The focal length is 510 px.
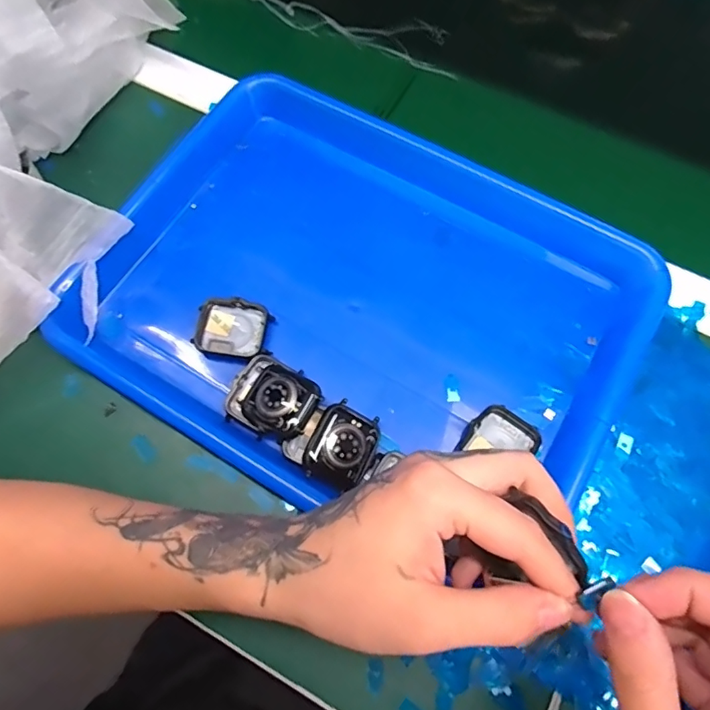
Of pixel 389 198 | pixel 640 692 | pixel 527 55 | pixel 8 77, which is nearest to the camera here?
pixel 640 692

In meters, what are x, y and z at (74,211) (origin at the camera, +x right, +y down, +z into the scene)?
(-0.174, -0.089, 0.315)

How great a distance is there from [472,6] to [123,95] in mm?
640

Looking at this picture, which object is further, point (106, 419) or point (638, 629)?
point (106, 419)

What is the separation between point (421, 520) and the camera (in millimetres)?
194

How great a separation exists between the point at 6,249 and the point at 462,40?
783mm

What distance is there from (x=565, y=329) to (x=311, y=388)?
0.170 meters

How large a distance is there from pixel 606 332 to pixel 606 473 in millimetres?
89

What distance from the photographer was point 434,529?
194 mm

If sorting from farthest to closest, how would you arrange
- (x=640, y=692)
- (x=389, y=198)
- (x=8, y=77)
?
(x=389, y=198), (x=8, y=77), (x=640, y=692)

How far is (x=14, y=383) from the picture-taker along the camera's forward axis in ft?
1.023

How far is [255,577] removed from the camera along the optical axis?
209 millimetres

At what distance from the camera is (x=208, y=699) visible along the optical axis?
0.384 m

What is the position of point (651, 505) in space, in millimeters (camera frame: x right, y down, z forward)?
(174, 88, 299)

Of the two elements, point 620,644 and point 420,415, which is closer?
point 620,644

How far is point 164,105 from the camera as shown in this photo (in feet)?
1.370

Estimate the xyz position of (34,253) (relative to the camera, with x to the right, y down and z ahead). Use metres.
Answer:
(-0.205, -0.065, 0.326)

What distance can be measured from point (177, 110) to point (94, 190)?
3.74 inches

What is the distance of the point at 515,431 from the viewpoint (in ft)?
1.005

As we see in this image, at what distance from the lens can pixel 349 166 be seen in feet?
1.247

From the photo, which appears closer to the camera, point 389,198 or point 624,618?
point 624,618

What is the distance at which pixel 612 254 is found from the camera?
1.069 feet

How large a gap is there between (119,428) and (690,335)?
14.78 inches
